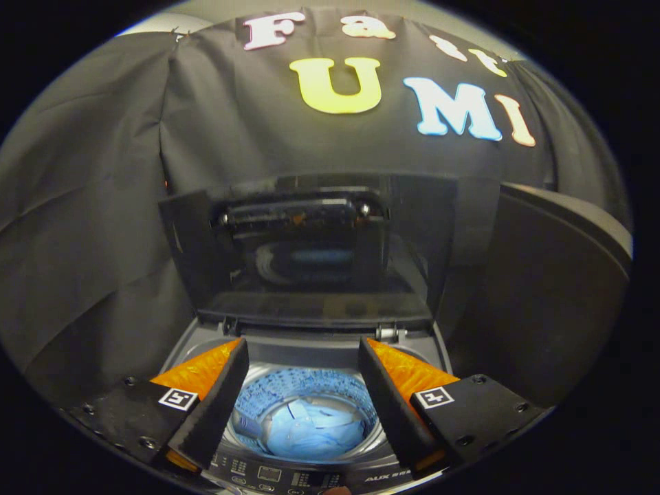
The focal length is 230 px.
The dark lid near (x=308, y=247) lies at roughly 23 centimetres from the camera.
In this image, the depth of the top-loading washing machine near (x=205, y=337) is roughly 26 centimetres.
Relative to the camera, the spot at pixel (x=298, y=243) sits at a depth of 23 centimetres.
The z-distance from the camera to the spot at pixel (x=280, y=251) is 24 centimetres.
